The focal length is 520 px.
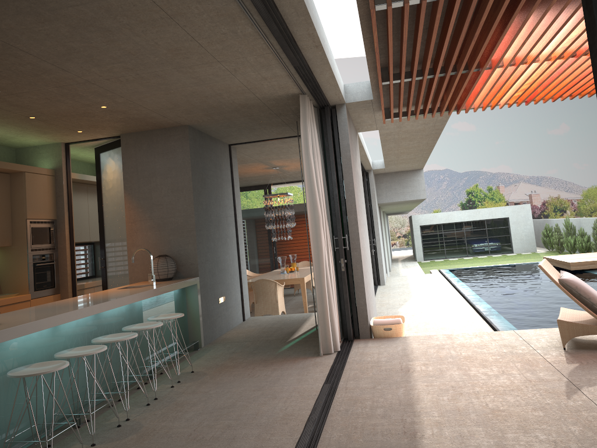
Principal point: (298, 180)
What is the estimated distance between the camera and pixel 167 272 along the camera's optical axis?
6583mm

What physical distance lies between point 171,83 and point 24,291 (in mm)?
3572

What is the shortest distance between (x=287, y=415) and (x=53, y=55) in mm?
3365

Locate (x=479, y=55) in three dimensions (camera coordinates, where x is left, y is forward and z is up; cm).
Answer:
(-160, 456, 111)

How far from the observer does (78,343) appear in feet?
14.5

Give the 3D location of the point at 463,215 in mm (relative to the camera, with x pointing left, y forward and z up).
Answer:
(-9790, 30626, -2068)

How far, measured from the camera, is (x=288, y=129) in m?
7.99

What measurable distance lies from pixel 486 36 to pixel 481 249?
28342mm

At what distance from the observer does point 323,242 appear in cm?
589

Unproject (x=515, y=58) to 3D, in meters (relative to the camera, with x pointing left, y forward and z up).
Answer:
(-1.99, 4.75, 1.13)

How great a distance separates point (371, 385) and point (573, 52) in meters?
3.53

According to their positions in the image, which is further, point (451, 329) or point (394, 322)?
point (451, 329)

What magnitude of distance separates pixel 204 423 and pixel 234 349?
254 centimetres

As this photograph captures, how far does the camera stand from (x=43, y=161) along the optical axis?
7375mm

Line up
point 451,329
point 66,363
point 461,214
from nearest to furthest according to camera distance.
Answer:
point 66,363, point 451,329, point 461,214

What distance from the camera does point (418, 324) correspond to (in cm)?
844

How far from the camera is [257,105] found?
20.9ft

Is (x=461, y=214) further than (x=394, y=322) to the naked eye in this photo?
Yes

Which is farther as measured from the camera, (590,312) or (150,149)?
(150,149)

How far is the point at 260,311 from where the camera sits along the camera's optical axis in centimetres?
963

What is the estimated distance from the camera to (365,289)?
6535 millimetres

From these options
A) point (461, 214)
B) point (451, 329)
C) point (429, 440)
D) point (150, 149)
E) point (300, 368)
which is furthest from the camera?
point (461, 214)

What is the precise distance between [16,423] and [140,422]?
0.87 metres
